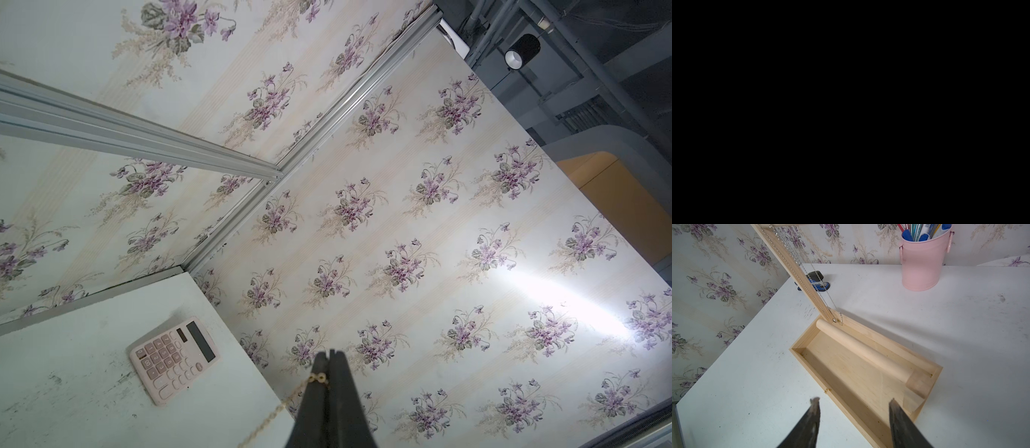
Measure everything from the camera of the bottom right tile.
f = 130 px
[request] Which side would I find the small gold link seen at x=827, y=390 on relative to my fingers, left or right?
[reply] Left, no doubt.
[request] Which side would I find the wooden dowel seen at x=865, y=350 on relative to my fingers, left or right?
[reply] Right, no doubt.
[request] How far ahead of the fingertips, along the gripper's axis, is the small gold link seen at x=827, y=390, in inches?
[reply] That'd be 4.2 in.
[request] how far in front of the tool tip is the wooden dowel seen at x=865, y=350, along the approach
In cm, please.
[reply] Around 4.6 cm to go.
